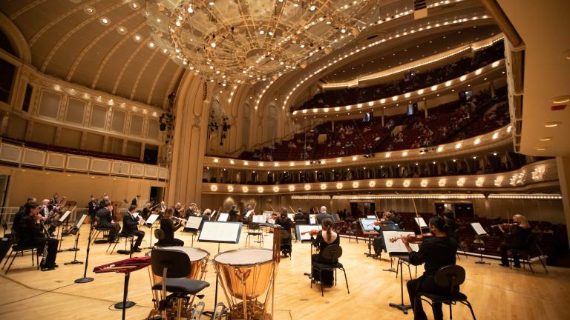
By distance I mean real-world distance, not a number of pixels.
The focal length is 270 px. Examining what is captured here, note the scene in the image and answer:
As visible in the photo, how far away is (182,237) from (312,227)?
7.26m

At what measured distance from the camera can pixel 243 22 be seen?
7.18m

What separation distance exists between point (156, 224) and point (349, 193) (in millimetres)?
14172

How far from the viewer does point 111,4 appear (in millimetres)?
13688

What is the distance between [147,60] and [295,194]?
15037 millimetres

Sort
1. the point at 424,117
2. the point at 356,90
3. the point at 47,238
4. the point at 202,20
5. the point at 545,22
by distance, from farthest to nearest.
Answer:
the point at 356,90 → the point at 424,117 → the point at 202,20 → the point at 47,238 → the point at 545,22

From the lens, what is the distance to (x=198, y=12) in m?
7.10

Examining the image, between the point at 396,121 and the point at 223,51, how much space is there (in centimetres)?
2164

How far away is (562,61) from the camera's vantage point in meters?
2.91

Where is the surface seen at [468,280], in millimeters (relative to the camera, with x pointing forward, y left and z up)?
(5914, -4058, -2664)

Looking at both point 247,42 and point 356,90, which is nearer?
point 247,42

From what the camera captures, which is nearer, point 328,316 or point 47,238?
point 328,316

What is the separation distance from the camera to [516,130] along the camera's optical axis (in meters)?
5.44

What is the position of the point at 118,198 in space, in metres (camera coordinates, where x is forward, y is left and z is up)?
(17.05, 10.61, -2.43)

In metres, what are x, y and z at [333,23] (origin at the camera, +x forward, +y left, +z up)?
(7.13, -1.29, 3.65)

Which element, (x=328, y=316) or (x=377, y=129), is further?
(x=377, y=129)

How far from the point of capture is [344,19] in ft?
23.6

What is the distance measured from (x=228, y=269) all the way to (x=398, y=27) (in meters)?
24.1

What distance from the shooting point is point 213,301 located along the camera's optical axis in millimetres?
4285

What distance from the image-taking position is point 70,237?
10219 mm

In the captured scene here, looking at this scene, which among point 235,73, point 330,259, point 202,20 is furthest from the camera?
point 235,73

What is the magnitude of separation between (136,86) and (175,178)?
701cm

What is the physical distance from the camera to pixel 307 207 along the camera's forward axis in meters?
24.2
